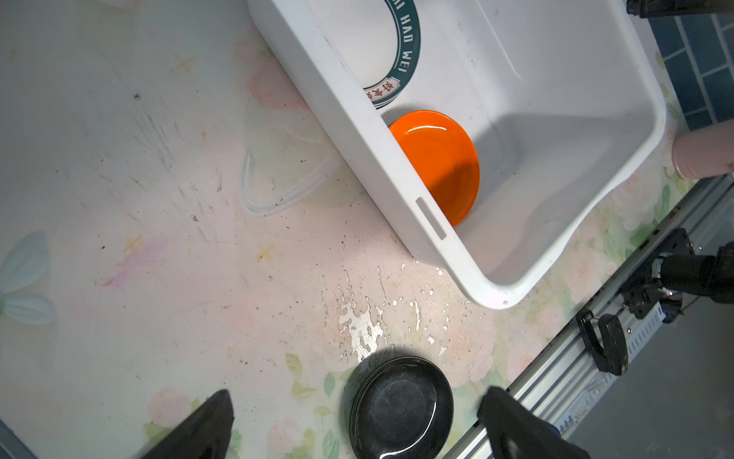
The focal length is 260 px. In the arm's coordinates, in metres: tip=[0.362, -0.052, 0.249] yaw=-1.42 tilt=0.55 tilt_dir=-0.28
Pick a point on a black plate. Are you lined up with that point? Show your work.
Black plate: pixel (401, 418)
Where the gripper would land: (306, 300)
Error right in the picture ≈ 0.129 m
Error up in the picture ≈ -0.154 m
Picture right, in the arm's axes = (cos(yaw), sin(yaw)) = (cos(-1.42), sin(-1.42)) = (0.150, -0.989)
Picture up, in the arm's axes = (-sin(yaw), cos(yaw)) = (0.989, 0.150)
Move = error right × picture right + error up × picture up = 0.129 × (0.150, -0.989) + (-0.154) × (0.989, 0.150) = (-0.133, -0.151) m
Goal = tip + move = (0.362, -0.052) + (-0.133, -0.151) = (0.229, -0.203) m
Distance to move = √((-0.133)² + (-0.151)²) = 0.201 m
Lined up (within 0.02 m)? 0.201 ≥ 0.02, so no
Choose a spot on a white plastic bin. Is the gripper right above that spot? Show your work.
White plastic bin: pixel (536, 70)
Where the gripper would land: (306, 300)
Error right in the picture ≈ 0.293 m
Error up in the picture ≈ 0.280 m
Picture right, in the arm's axes = (cos(yaw), sin(yaw)) = (cos(-1.42), sin(-1.42)) = (0.150, -0.989)
Picture up, in the arm's axes = (-sin(yaw), cos(yaw)) = (0.989, 0.150)
Move = error right × picture right + error up × picture up = 0.293 × (0.150, -0.989) + 0.280 × (0.989, 0.150) = (0.321, -0.248) m
Goal = tip + move = (0.362, -0.052) + (0.321, -0.248) = (0.683, -0.300) m
Distance to move = √(0.321² + (-0.248)²) = 0.406 m
Lined up (within 0.02 m)? 0.406 ≥ 0.02, so no
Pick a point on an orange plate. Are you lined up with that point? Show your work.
Orange plate: pixel (437, 145)
Where the gripper would land: (306, 300)
Error right in the picture ≈ 0.172 m
Error up in the picture ≈ 0.190 m
Picture right, in the arm's axes = (cos(yaw), sin(yaw)) = (cos(-1.42), sin(-1.42)) = (0.150, -0.989)
Picture up, in the arm's axes = (-sin(yaw), cos(yaw)) = (0.989, 0.150)
Move = error right × picture right + error up × picture up = 0.172 × (0.150, -0.989) + 0.190 × (0.989, 0.150) = (0.214, -0.142) m
Goal = tip + move = (0.362, -0.052) + (0.214, -0.142) = (0.576, -0.194) m
Distance to move = √(0.214² + (-0.142)²) = 0.257 m
Lined up (within 0.02 m)? 0.257 ≥ 0.02, so no
